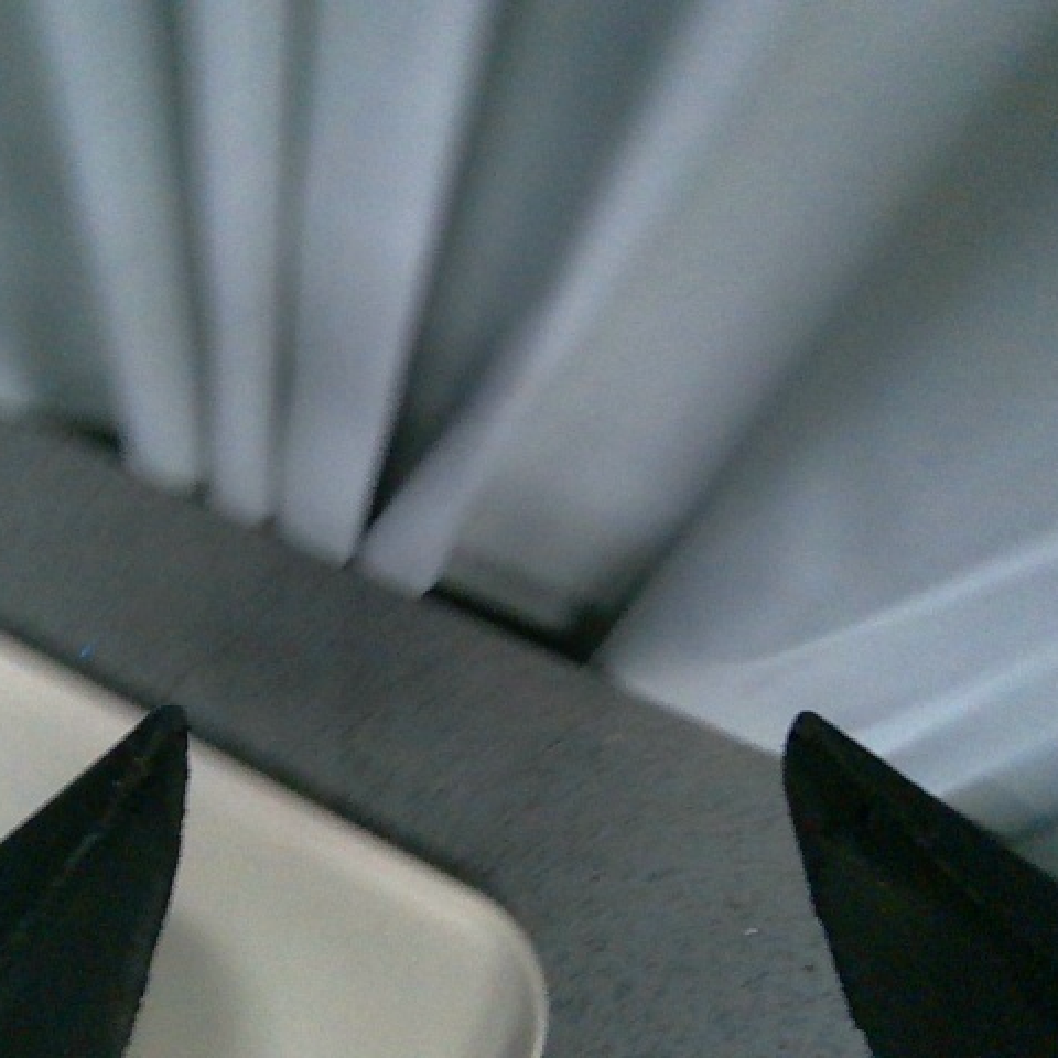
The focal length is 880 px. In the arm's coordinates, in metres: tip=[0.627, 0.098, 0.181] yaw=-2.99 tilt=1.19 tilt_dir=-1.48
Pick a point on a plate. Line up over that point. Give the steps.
Plate: pixel (373, 951)
Spot straight below the gripper: (330, 1026)
Gap right in the image: about 0.011 m
Gap up in the image: about 0.021 m
Image right, in the arm's axes = (cos(yaw), sin(yaw)) = (cos(-2.99), sin(-2.99)) = (-0.989, -0.151)
Image up, in the arm's axes = (-sin(yaw), cos(yaw)) = (0.151, -0.989)
Move = gap right * image right + gap up * image up = 0.011 * (-0.989, -0.151) + 0.021 * (0.151, -0.989) = (-0.008, -0.022) m
Target = tip + move = (0.627, 0.098) + (-0.008, -0.022) = (0.619, 0.076) m
Distance to move = sqrt((-0.008)^2 + (-0.022)^2) = 0.023 m
Lined up to begin with (within 0.02 m)? 0.023 >= 0.02, so no
